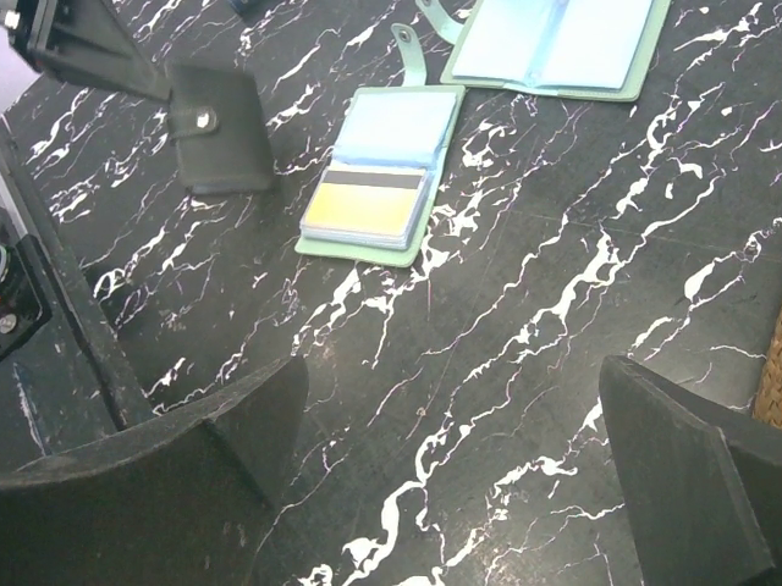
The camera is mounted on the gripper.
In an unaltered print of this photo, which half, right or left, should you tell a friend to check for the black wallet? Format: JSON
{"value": "left"}
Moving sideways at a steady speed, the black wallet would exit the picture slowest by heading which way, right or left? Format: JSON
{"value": "right"}
